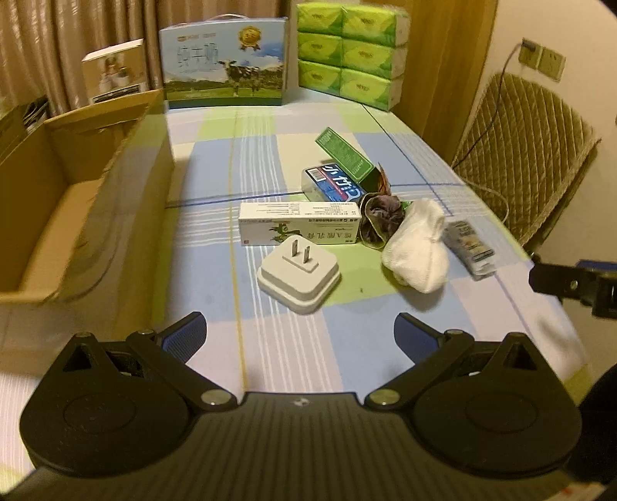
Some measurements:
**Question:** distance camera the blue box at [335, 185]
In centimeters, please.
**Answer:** around 34.2 centimeters

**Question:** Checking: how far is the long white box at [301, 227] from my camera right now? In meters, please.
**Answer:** around 0.297 meters

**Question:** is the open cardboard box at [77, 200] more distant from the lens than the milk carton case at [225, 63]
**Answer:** no

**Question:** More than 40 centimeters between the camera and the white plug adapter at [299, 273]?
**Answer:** no

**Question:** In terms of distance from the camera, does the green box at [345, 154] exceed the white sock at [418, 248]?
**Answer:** yes

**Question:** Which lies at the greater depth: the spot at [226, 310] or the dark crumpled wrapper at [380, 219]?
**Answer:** the dark crumpled wrapper at [380, 219]

